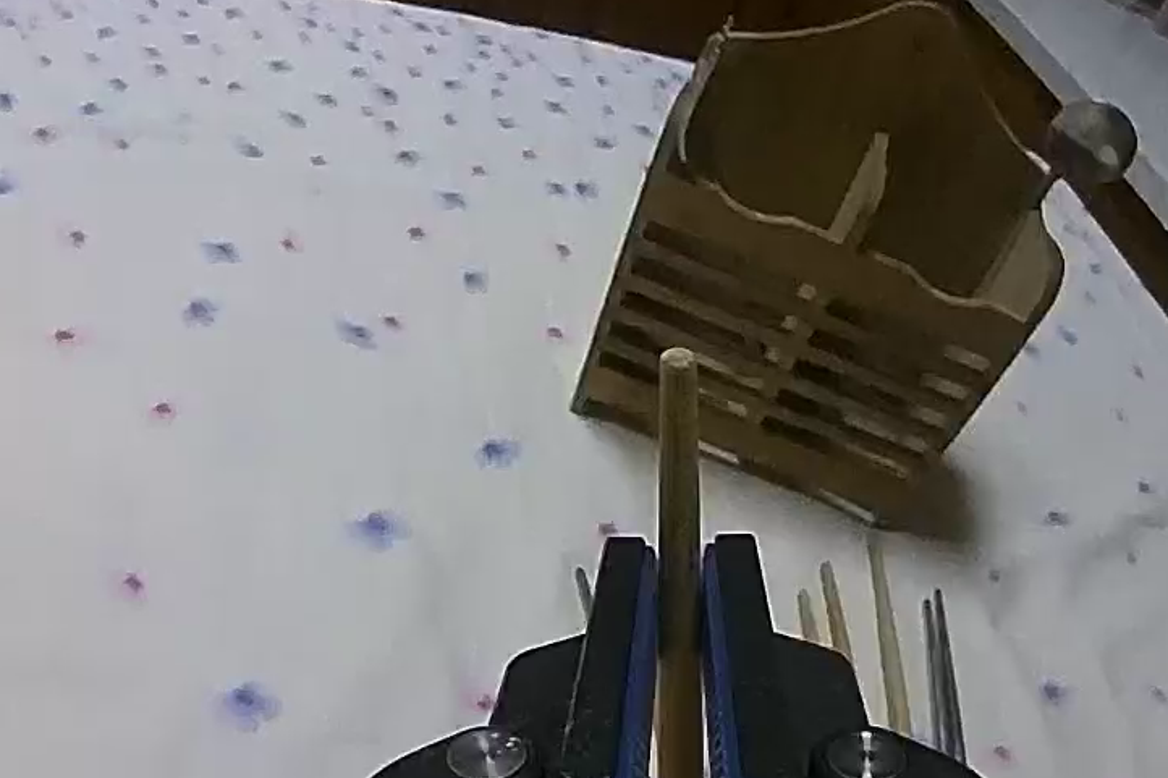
the brown utensil holder @ column 837, row 232 width	14.6 centimetres
the flower-dotted cloth @ column 135, row 450 depth value	30.7 centimetres
